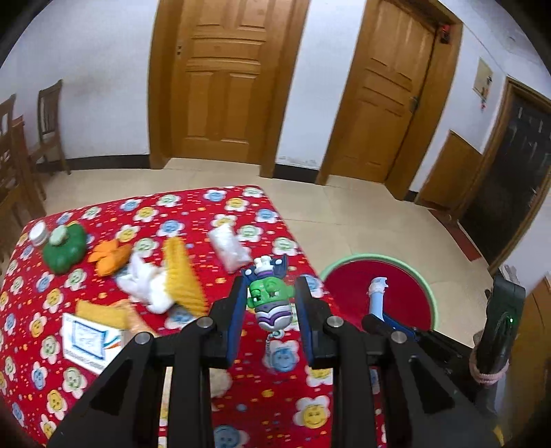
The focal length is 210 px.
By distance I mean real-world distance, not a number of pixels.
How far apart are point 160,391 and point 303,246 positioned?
1.111 meters

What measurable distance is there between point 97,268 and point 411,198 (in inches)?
92.90

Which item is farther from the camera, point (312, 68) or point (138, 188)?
point (138, 188)

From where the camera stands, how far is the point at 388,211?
5.321 ft

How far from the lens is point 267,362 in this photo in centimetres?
18.6

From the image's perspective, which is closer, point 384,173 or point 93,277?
point 93,277

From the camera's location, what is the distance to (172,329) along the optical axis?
0.626 feet

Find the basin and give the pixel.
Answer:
[430,300]

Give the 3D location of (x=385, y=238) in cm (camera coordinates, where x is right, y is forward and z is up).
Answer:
(78.4, 133.4, -7.4)

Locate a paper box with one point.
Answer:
[90,341]

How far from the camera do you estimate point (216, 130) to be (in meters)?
1.512

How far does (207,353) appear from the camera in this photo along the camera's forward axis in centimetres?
6.2

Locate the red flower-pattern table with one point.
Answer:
(103, 397)

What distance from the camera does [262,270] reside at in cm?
12.4

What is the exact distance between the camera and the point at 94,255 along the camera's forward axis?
0.700ft

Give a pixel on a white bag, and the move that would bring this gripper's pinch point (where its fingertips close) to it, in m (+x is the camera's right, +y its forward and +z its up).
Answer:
[229, 246], offset (-0.054, 0.130, 0.011)

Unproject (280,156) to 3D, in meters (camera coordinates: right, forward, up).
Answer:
(0.054, 1.506, 0.530)

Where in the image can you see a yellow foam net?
[181,276]

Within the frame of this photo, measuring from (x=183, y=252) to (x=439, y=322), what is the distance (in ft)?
4.373

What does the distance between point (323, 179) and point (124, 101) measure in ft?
5.542

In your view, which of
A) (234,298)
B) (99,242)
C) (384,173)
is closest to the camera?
(234,298)

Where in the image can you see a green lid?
(64, 246)

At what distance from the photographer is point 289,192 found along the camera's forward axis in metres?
1.515
